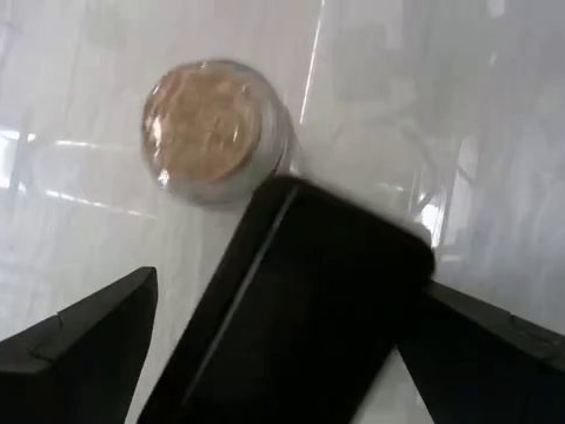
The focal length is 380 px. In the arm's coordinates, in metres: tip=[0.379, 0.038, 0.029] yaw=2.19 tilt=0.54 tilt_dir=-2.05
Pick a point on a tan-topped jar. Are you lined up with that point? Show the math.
Tan-topped jar: at (212, 132)
Going straight down, the gripper lands at: (287, 278)
Error right in the picture ~ -0.008 m
Error up in the picture ~ 0.035 m
Picture right, in the arm's axes = (cos(yaw), sin(yaw)) = (cos(2.19), sin(2.19)) = (-0.580, 0.814)
Picture up, in the arm's axes = (-sin(yaw), cos(yaw)) = (-0.814, -0.580)
Move = error right * picture right + error up * picture up = -0.008 * (-0.580, 0.814) + 0.035 * (-0.814, -0.580) = (-0.024, -0.027) m
Target = tip + move = (0.379, 0.038) + (-0.024, -0.027) = (0.355, 0.011) m
Length of the move = sqrt((-0.024)**2 + (-0.027)**2) = 0.036 m
Lined up (within 0.02 m)? 0.036 >= 0.02, so no
